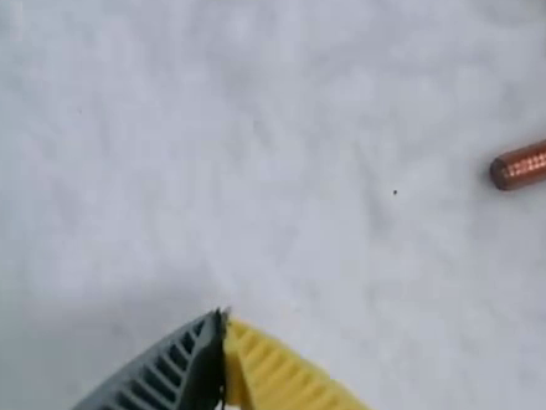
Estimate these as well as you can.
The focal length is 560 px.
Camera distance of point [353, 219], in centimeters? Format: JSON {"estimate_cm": 14.6}
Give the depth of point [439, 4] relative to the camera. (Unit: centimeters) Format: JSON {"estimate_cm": 15.7}
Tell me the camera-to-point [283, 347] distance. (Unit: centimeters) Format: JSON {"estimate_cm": 11.5}
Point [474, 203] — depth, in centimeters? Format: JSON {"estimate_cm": 14.6}
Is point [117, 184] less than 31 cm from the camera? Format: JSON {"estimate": true}
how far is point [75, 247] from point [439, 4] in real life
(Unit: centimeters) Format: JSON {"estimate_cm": 11.8}
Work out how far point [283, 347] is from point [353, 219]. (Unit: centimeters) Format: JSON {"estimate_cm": 4.4}
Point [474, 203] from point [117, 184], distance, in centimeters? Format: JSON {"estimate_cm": 9.4}
